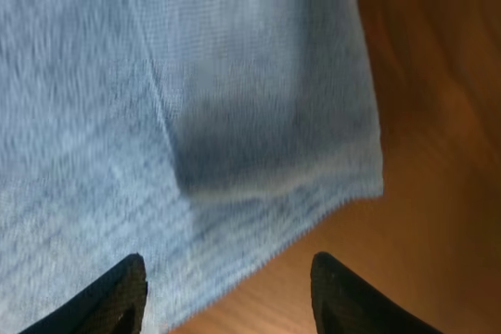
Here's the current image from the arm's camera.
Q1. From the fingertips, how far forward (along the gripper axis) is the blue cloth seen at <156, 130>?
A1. 2.0 in

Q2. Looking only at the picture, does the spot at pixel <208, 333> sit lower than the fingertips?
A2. Yes

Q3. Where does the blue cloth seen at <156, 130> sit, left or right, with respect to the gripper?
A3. Left

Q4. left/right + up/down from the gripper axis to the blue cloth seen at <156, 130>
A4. Left 1.1 in; up 1.3 in

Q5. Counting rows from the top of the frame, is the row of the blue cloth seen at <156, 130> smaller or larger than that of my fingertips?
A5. Smaller

